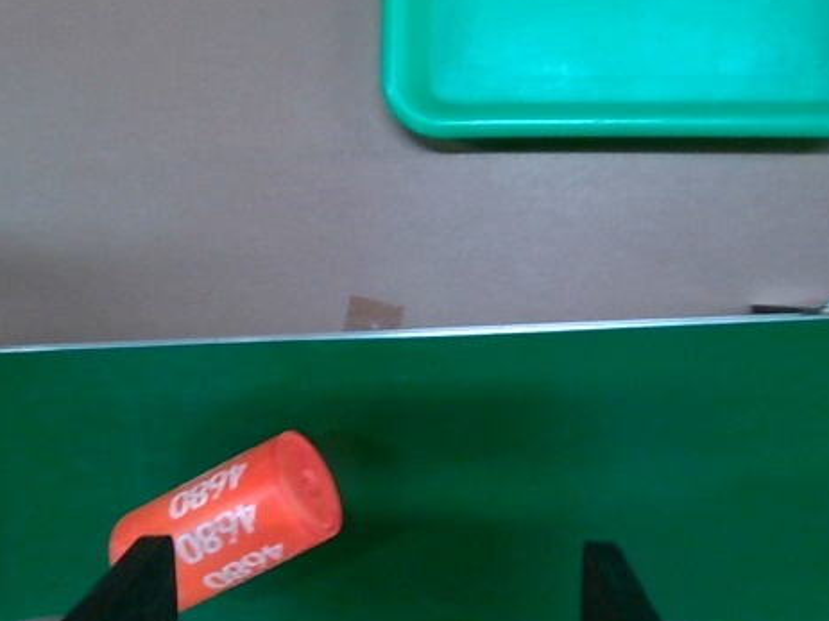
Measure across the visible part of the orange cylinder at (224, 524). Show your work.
True size ≈ 3.8 cm
Edges: (200, 477), (250, 576)
Size in the image = sqrt((250 - 200)^2 + (576 - 477)^2) = 111 px
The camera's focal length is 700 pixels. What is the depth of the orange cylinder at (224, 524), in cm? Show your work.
Depth = focal length * true size / size in the image = 700 * 3.8 / 111 = 24.0 cm
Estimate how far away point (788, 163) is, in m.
0.336
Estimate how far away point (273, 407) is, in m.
0.295
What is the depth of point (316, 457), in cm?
24.1
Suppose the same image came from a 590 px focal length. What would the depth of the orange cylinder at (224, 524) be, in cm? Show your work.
Depth = focal length * true size / size in the image = 590 * 3.8 / 111 = 20.2 cm
